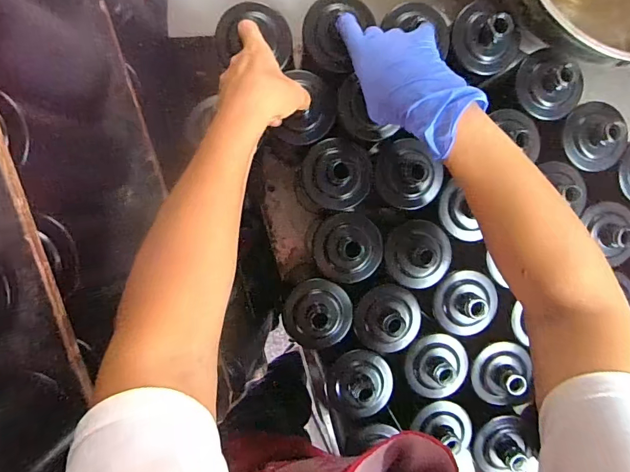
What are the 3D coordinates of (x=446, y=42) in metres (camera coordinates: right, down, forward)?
(0.146, -0.214, 0.445)

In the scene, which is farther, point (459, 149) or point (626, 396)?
point (459, 149)

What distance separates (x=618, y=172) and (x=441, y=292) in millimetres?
253

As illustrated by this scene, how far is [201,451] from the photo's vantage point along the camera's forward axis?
0.750ft

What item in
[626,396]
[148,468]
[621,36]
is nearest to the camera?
[148,468]

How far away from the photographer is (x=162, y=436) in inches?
8.60

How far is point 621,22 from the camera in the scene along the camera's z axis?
68.1cm

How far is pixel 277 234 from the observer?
60.8cm

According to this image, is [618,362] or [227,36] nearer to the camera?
[618,362]

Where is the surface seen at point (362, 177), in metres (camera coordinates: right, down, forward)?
(0.053, -0.064, 0.450)

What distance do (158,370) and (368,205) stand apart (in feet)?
0.945

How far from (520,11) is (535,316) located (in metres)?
0.368

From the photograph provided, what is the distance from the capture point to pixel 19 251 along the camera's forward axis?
0.926 ft

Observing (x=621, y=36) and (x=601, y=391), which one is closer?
(x=601, y=391)

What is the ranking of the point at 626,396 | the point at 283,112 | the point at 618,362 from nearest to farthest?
the point at 626,396
the point at 618,362
the point at 283,112

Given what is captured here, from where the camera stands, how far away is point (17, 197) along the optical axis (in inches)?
11.02

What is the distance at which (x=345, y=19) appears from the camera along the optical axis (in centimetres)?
38.5

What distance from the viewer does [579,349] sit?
10.88 inches

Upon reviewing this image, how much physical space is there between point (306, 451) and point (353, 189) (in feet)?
1.558

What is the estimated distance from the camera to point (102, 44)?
0.455 m

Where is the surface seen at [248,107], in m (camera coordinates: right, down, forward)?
(-0.051, -0.099, 0.316)

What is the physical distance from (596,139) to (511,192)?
237 millimetres
